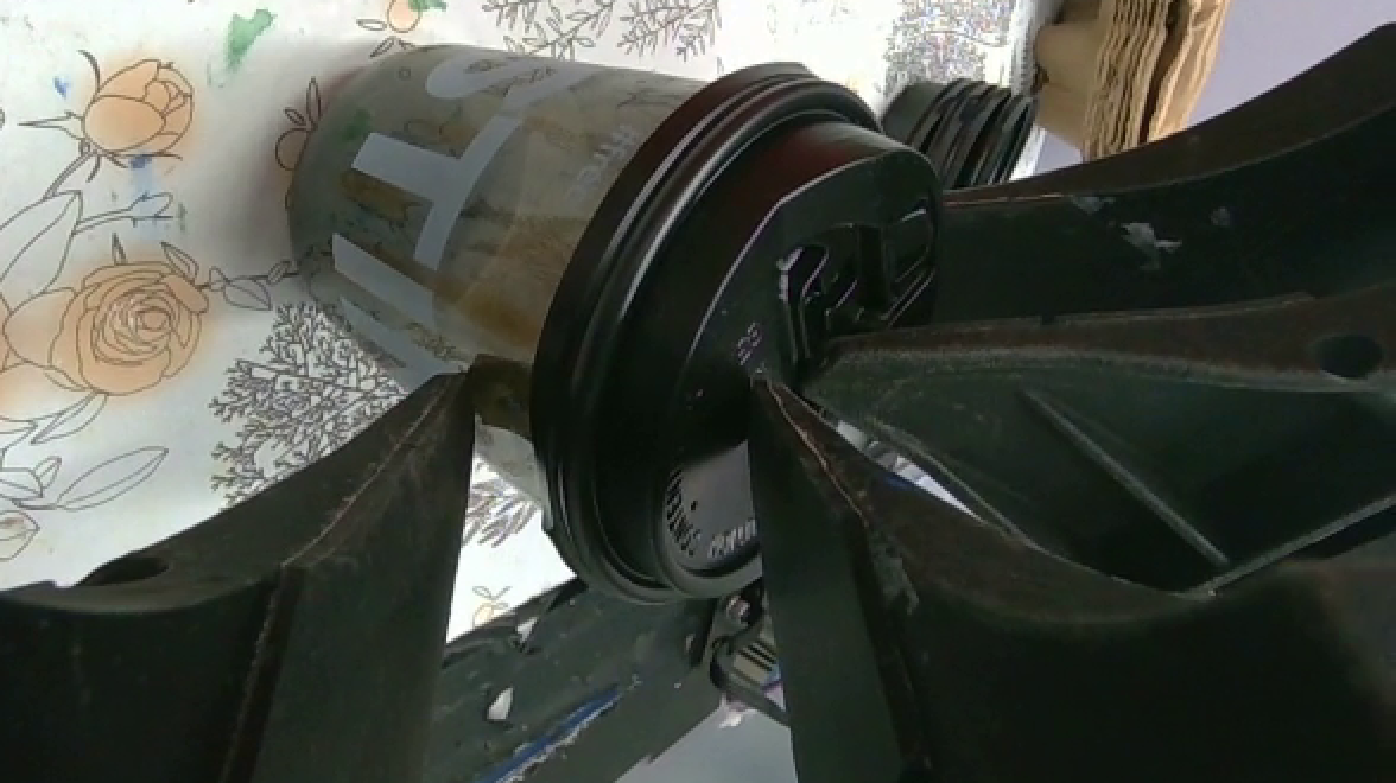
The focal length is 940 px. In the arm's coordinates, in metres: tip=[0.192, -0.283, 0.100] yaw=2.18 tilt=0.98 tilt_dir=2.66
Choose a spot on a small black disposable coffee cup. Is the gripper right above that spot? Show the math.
Small black disposable coffee cup: pixel (435, 209)
Going straight down, the gripper lands at: (373, 299)
Error right in the picture ~ -0.002 m
Error up in the picture ~ 0.025 m
Picture right, in the arm's axes = (cos(yaw), sin(yaw)) = (cos(2.18), sin(2.18)) = (-0.572, 0.820)
Picture up, in the arm's axes = (-sin(yaw), cos(yaw)) = (-0.820, -0.572)
Move = error right * picture right + error up * picture up = -0.002 * (-0.572, 0.820) + 0.025 * (-0.820, -0.572) = (-0.019, -0.016) m
Target = tip + move = (0.192, -0.283) + (-0.019, -0.016) = (0.173, -0.299) m
Distance to move = sqrt((-0.019)**2 + (-0.016)**2) = 0.025 m
Lined up (within 0.02 m)? 0.025 >= 0.02, so no
